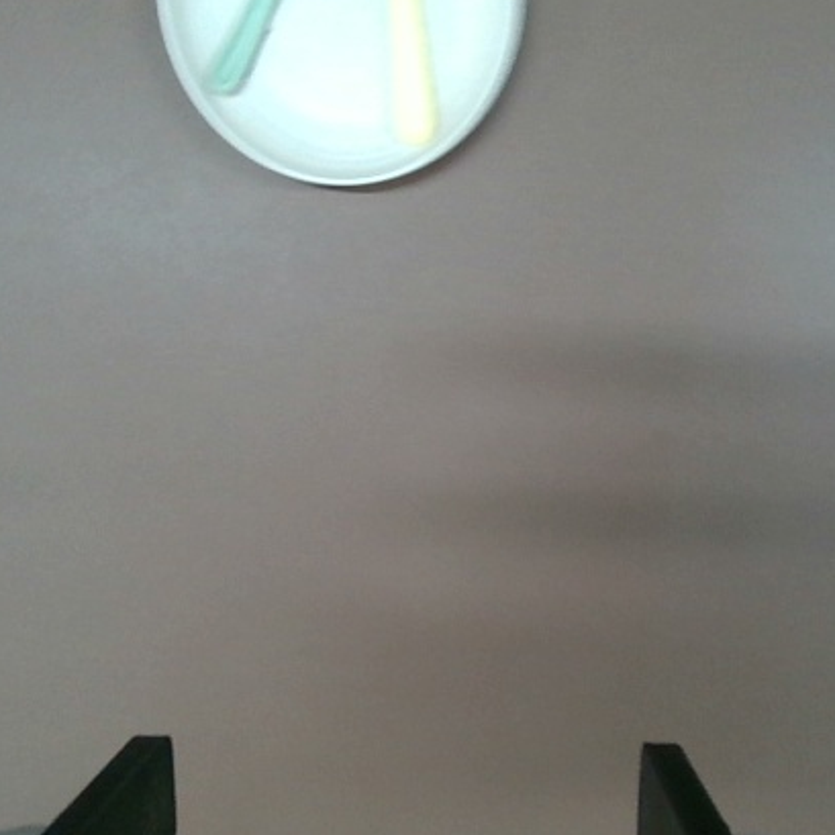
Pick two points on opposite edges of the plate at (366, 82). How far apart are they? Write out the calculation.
Actual span ≈ 18.2 cm
Edges: (184, 87), (501, 87)
Span in the image = 501 - 184 = 317 px
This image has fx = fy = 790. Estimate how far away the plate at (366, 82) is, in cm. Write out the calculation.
Distance = focal length * actual span / span in the image = 790 * 18.2 / 317 = 45.4 cm
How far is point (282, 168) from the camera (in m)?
0.467
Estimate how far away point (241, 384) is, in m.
0.511
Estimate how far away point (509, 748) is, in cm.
58.0
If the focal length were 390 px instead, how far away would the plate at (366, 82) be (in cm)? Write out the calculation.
Distance = focal length * actual span / span in the image = 390 * 18.2 / 317 = 22.4 cm
